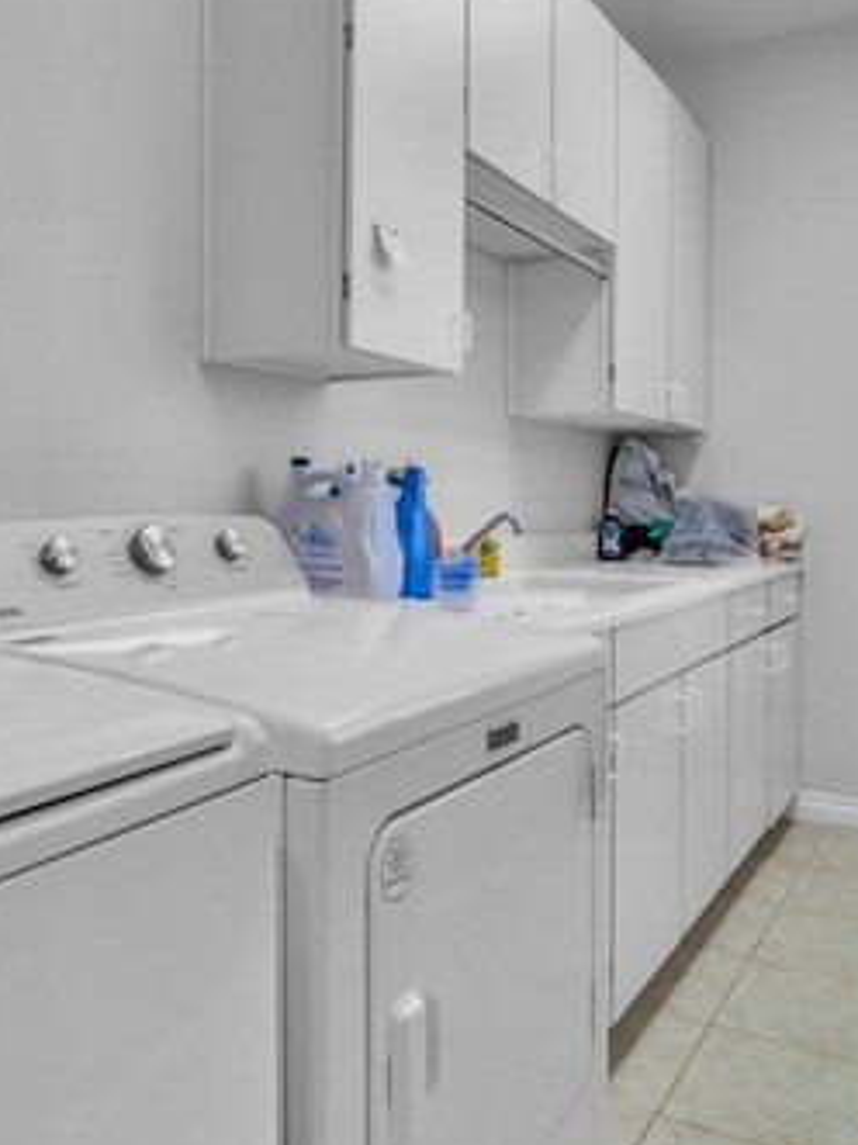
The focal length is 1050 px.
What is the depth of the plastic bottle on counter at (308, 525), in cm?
186.2
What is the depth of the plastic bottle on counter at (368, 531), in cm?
184.5
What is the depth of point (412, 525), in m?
2.012
